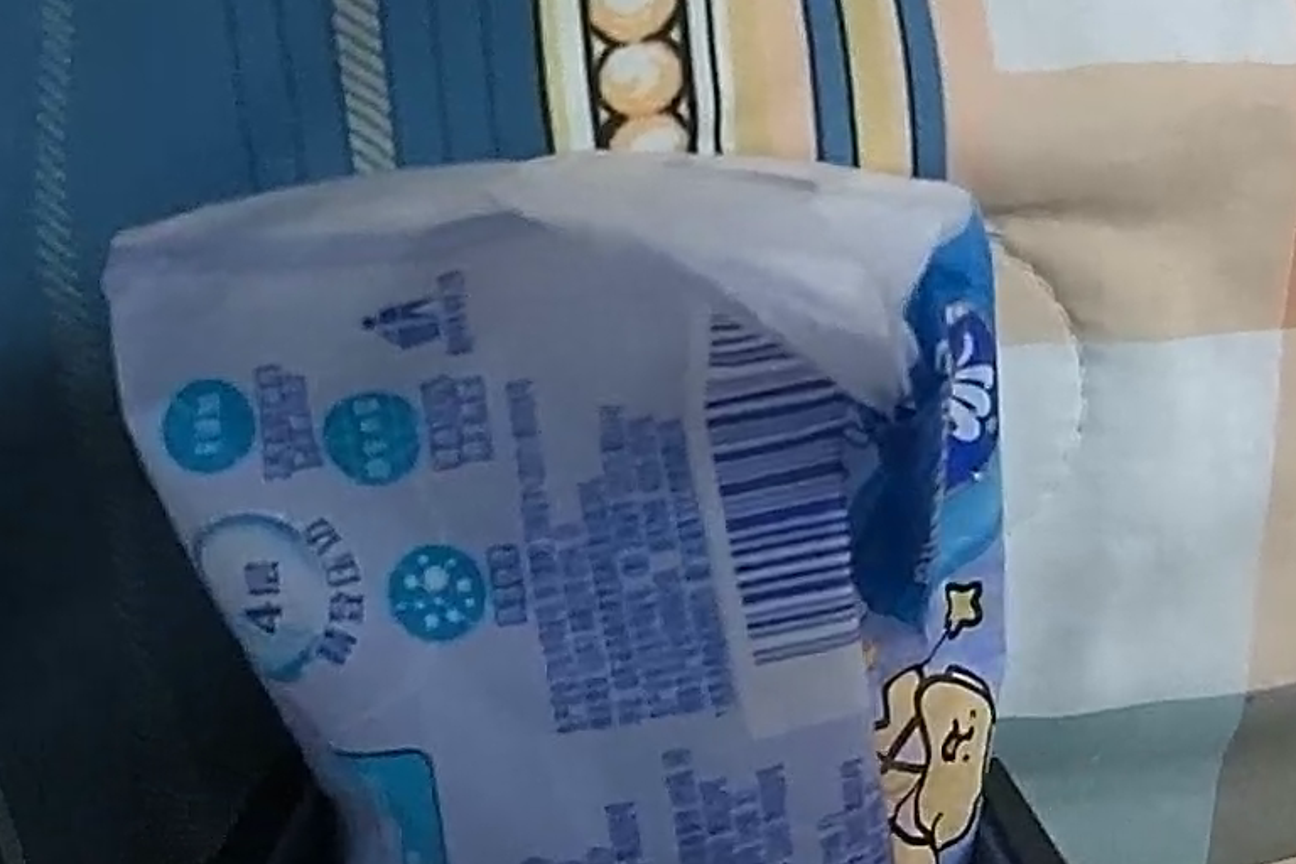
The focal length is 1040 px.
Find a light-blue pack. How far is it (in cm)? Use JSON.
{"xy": [583, 493], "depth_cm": 9.1}
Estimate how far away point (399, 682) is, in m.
0.09
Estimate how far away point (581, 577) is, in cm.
9.1
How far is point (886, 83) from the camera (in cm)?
10.6
